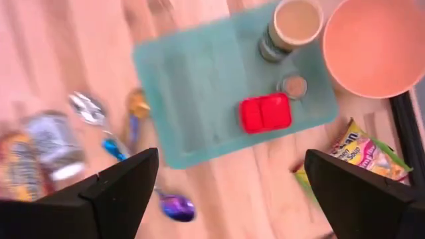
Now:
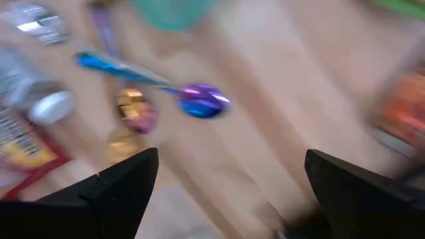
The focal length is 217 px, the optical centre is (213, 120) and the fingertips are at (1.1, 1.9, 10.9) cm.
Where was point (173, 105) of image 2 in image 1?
[156, 201]
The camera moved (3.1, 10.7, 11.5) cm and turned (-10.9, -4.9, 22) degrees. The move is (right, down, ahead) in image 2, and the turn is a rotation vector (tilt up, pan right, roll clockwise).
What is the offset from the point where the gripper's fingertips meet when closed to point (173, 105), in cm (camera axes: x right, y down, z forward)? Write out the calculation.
Match in image 1: (156, 201)
Lens distortion: small
With the camera's turn undone = (156, 201) rotated by (10.9, 4.9, -22) degrees = (202, 167)
Parallax in y = 167 - 105 = 62 px
Pixels from centre = 167 - 120 = 47 px
Depth = (focal length * move down - pixels from centre * move ahead) / parallax = (217 * 10.7 - 47 * 11.5) / 62 = (2321.9 - 540.5) / 62 = 1781.4 / 62 = 28.7 cm
Right of the camera = (x - centre x) * depth / focal length = (173 - 213) * 28.7 / 217 = -5.3 cm
Down from the camera = (y - centre y) * depth / focal length = (105 - 120) * 28.7 / 217 = -2.0 cm
From the fingertips = (right, down, depth) - fingertips = (-5.3, -2.0, 28.7) - (1.1, 1.9, 10.9) = (-6.4, -3.9, 17.8) cm
Between the fingers? no
